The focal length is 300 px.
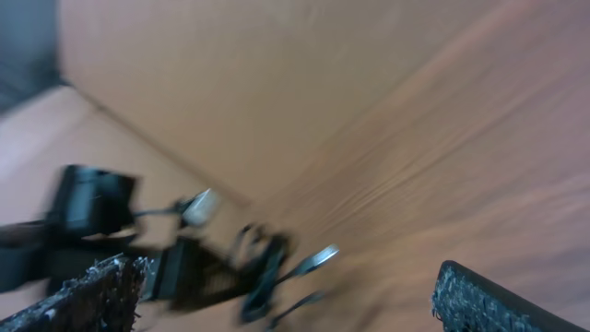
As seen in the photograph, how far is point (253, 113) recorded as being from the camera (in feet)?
2.628

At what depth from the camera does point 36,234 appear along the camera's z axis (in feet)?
0.880

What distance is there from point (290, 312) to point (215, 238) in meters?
0.699

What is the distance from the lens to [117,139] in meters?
1.010

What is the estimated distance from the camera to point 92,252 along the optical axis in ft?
0.925

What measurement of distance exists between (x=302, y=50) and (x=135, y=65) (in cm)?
49.4

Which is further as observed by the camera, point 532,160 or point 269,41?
point 269,41

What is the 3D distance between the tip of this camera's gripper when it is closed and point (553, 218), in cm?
23.3

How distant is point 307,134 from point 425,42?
0.350m

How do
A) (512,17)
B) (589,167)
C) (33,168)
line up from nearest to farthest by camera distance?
(589,167), (512,17), (33,168)

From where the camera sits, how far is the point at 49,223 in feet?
0.907

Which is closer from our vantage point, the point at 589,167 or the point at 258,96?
the point at 589,167

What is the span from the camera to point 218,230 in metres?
1.101

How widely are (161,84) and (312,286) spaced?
0.690m

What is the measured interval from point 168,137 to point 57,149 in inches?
12.42

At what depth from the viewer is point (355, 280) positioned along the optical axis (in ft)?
1.203

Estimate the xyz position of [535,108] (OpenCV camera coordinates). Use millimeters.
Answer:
(239, -55, 292)

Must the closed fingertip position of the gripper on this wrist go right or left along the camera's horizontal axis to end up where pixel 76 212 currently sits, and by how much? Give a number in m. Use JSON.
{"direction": "left", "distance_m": 0.202}

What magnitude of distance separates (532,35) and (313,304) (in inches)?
17.17

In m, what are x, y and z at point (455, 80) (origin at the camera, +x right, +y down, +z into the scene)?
(0.241, -0.124, 0.438)

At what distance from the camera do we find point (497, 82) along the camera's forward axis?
1.182 feet

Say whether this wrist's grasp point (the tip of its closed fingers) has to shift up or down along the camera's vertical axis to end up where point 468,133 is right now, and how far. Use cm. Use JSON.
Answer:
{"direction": "up", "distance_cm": 7.2}

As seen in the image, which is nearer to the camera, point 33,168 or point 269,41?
point 269,41

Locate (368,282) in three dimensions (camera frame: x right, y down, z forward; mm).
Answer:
(88, 137, 345)

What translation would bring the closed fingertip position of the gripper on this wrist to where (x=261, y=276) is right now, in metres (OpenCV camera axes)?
(-0.035, 0.090, 0.239)

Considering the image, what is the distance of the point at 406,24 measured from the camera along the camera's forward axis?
0.531m

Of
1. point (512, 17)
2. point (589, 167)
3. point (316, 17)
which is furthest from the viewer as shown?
point (316, 17)
